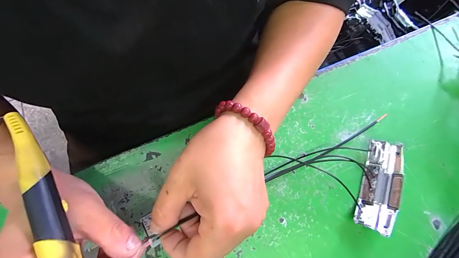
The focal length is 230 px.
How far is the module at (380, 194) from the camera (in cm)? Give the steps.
Endpoints: (401, 143), (380, 234)
Actual size ≈ 10.2 cm
Size in the image = √((401 − 380)² + (234 − 143)²) = 93 px
Depth = focal length × actual size ÷ size in the image = 230 × 10.2 ÷ 93 = 25.2 cm
